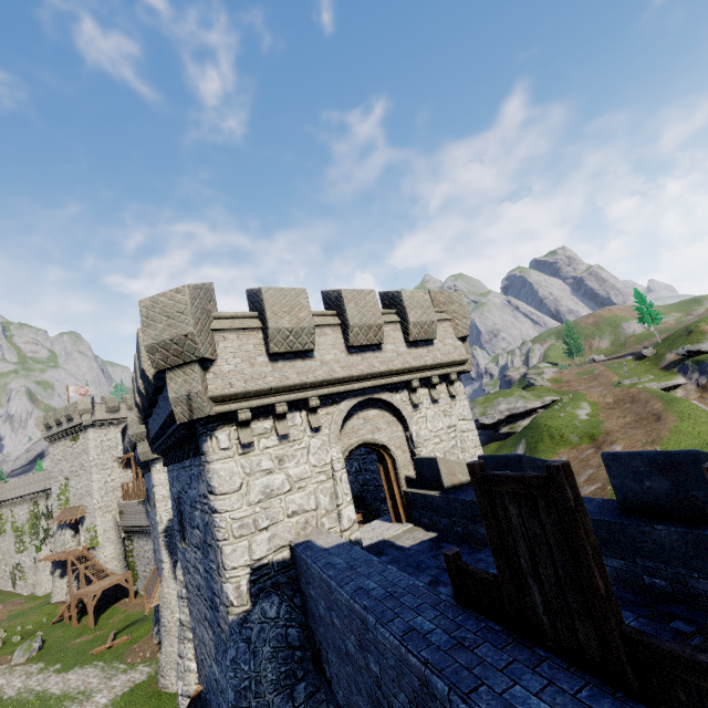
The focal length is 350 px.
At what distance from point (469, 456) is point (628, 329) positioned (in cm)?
8491

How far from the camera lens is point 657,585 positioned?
16.8 ft

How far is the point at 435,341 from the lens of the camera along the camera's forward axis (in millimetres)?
13297

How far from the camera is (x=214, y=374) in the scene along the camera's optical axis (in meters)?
8.69

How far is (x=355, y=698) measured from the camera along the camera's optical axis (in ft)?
18.3

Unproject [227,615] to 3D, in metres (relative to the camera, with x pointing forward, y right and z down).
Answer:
(8.24, -2.95, 6.09)

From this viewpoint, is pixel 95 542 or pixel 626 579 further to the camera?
pixel 95 542

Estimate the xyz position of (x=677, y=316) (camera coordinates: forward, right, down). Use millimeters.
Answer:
(79500, 72668, -8323)

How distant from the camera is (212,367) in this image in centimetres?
872

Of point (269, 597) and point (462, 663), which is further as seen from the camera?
point (269, 597)

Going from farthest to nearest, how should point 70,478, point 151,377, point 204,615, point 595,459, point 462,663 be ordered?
point 70,478, point 595,459, point 204,615, point 151,377, point 462,663

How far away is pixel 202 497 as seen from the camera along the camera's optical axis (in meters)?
9.48

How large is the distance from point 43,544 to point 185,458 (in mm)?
61114

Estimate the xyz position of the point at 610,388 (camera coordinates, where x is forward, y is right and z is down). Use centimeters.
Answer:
(5028, 3638, 495)

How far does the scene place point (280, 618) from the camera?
8.08m

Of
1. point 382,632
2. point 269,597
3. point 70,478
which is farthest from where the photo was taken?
point 70,478

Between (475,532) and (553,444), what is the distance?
40.1 metres

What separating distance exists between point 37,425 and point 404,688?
198 ft

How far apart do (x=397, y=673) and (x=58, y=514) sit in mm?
56867

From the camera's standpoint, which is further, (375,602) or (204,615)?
(204,615)

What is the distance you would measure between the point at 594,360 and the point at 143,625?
8081cm

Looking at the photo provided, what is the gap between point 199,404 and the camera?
8.32 meters

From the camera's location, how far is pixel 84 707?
872 inches
